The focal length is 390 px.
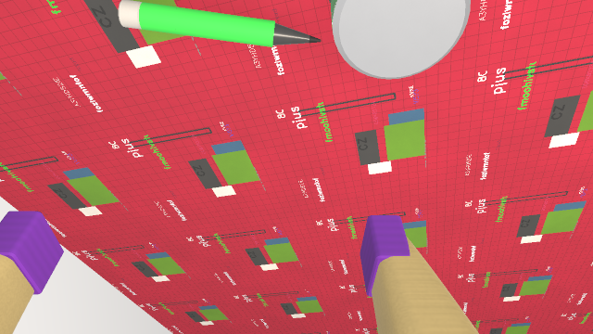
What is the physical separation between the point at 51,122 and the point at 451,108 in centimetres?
35.7

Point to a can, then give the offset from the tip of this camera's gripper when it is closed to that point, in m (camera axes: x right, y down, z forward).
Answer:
(397, 33), offset (0.089, -0.104, 0.133)

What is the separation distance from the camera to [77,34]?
11.44 inches

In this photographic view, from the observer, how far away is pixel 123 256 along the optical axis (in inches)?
20.66

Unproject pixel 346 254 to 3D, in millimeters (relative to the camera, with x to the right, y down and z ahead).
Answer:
(65, 115, 508)

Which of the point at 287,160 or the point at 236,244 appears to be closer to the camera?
the point at 287,160

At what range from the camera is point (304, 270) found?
0.540 meters

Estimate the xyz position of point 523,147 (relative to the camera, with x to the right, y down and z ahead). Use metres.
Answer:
(0.212, -0.019, 0.362)

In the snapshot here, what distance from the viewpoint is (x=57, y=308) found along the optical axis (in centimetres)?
56.7

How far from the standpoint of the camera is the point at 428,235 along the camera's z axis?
0.471m

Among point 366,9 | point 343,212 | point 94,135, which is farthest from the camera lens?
point 343,212

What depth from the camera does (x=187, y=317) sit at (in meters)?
0.670

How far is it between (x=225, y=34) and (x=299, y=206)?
0.222m

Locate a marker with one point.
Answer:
(208, 24)

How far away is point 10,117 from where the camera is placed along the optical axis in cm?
35.1

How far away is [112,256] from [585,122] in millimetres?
559

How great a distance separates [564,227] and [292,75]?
37.6 cm

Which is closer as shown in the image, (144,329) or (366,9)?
(366,9)

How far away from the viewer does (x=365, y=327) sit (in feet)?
2.242
